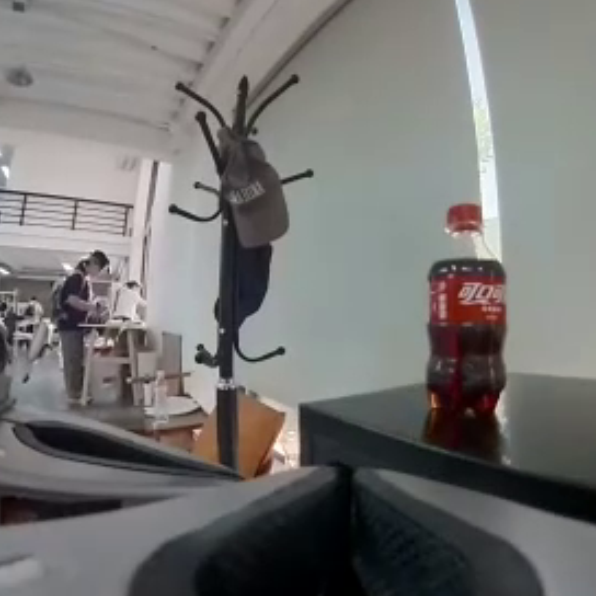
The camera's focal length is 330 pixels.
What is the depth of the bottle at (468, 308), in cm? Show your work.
Physical size ≈ 5.5 cm
Edge pixels: (430, 308), (505, 308)
Size in pixels = 505 - 430 = 75 px
Distance from the camera = focal length * physical size / size in pixels = 330 * 5.5 / 75 = 24.2 cm
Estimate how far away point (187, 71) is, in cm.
204.0
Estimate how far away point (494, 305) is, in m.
0.23
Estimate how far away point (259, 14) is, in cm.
141.8
